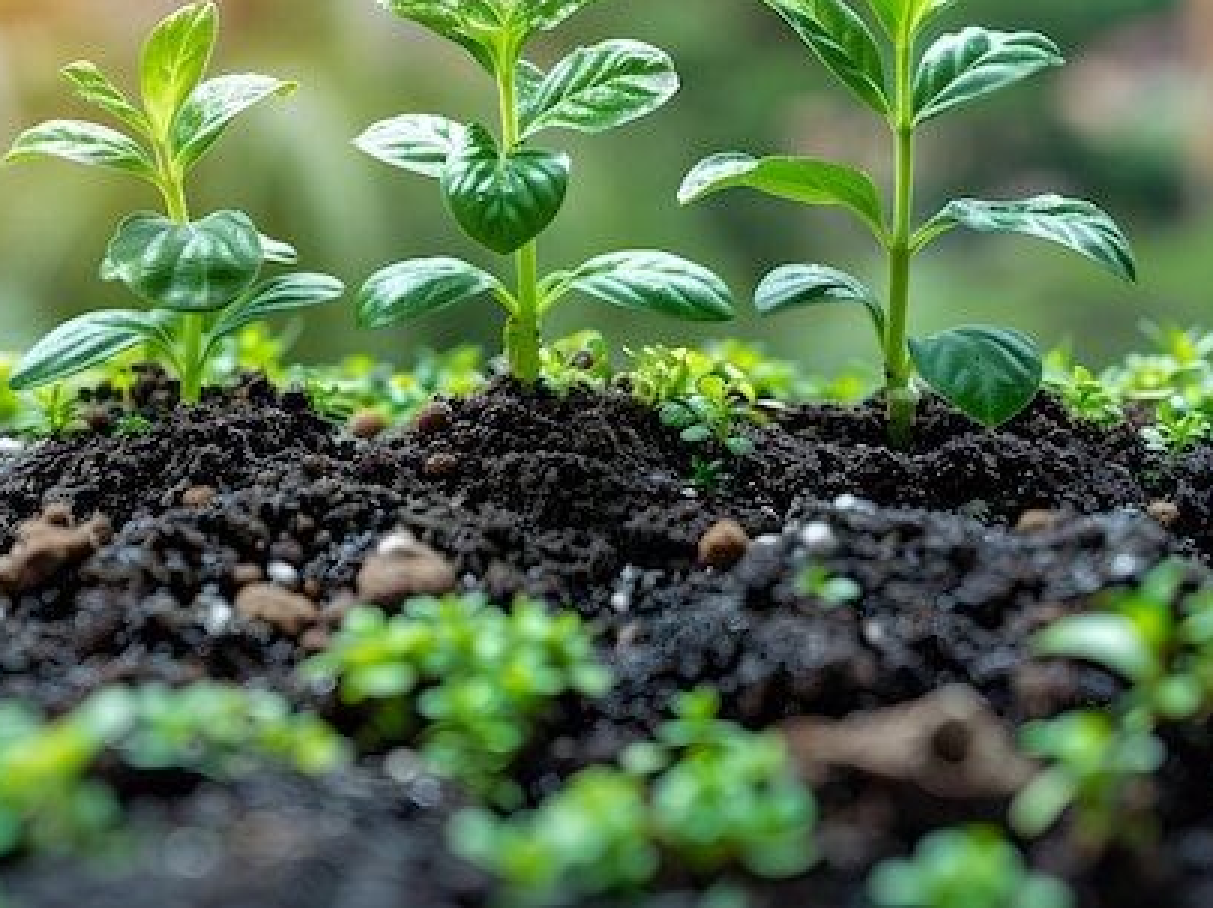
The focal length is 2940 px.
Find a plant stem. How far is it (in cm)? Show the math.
Location: (900, 256)
Opposite edges: (897, 445), (903, 37)
Apparent size = √((903 − 897)² + (445 − 37)²) = 408 px
Real size ≈ 9.4 cm
Depth = focal length × real size ÷ apparent size = 2940 × 9.4 ÷ 408 = 67.7 cm
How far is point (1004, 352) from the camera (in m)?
0.660
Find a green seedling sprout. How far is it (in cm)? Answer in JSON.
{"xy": [900, 235], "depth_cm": 67.6}
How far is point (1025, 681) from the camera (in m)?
0.559
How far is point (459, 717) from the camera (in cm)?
54.1
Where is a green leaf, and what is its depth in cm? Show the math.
Location: (1043, 226)
Opposite edges: (938, 211), (1130, 244)
Apparent size = √((1130 − 938)² + (244 − 211)²) = 195 px
Real size ≈ 4.4 cm
Depth = focal length × real size ÷ apparent size = 2940 × 4.4 ÷ 195 = 66.3 cm
